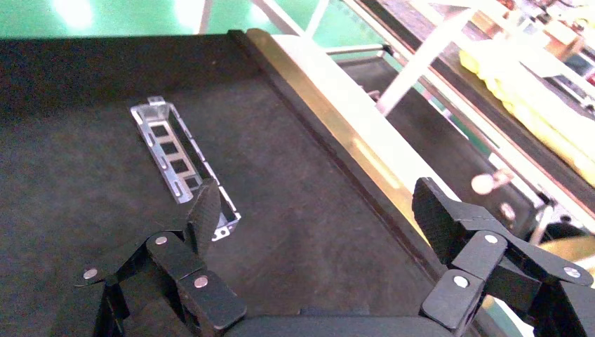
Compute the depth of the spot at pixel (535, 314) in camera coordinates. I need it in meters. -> 0.096
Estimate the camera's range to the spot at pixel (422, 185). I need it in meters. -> 0.149
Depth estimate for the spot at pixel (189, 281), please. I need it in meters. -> 0.086
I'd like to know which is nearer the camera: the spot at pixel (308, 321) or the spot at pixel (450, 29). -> spot at pixel (308, 321)
